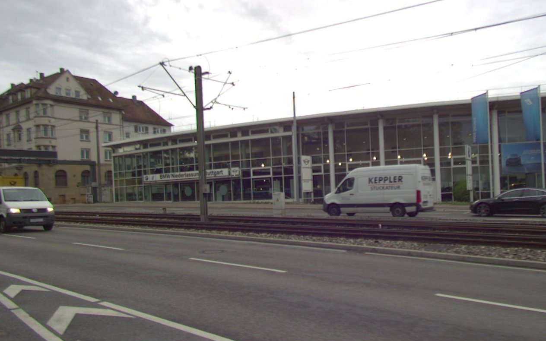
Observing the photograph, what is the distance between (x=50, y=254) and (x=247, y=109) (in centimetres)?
1514

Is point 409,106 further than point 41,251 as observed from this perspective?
Yes

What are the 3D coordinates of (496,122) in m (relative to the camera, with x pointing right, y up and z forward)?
(20.35, 4.25, 37.53)

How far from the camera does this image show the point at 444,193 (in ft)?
62.7

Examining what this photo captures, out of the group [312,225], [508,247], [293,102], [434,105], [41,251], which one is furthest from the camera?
[293,102]

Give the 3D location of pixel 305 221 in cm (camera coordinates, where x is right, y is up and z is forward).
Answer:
(144, -215, 1845)

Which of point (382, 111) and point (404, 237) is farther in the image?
point (382, 111)

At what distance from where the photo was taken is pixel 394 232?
13.5 meters

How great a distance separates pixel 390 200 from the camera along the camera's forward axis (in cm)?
2047

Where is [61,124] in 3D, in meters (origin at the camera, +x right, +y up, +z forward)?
(-34.02, 7.14, 74.04)

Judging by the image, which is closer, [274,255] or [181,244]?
[274,255]

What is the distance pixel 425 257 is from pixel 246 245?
17.0 feet

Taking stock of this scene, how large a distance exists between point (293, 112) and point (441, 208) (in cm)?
2519

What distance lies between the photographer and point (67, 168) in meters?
74.2

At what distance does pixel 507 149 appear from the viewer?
3724cm

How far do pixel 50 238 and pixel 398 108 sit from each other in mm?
31603

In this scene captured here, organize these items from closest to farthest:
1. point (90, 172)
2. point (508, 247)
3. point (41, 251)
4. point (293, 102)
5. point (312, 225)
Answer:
point (508, 247), point (41, 251), point (312, 225), point (293, 102), point (90, 172)

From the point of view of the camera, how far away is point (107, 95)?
82776 millimetres

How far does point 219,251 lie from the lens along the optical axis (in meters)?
11.4

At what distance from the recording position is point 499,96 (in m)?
36.3

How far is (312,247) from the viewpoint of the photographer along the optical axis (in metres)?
11.6

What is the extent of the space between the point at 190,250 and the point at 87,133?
72.4m

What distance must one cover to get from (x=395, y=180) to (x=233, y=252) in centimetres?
1159
